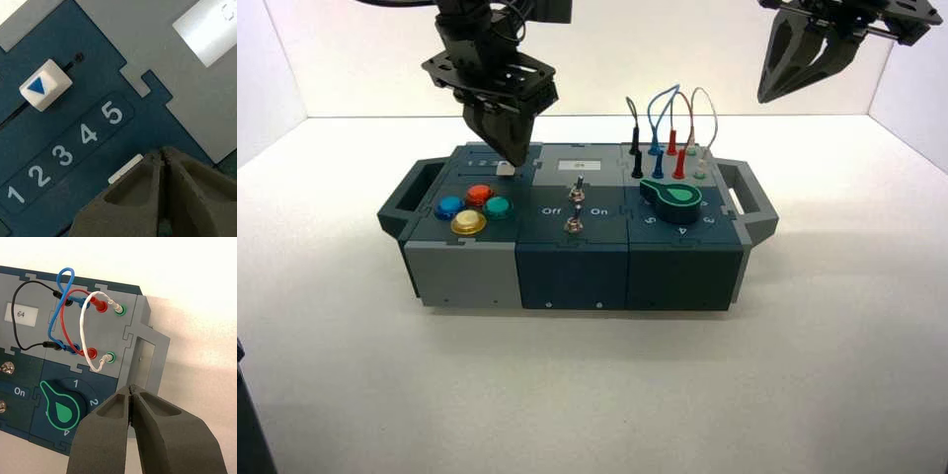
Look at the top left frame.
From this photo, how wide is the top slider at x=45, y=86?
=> Best guess: 1.9 cm.
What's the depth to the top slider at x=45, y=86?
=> Roughly 14.1 cm from the viewpoint.
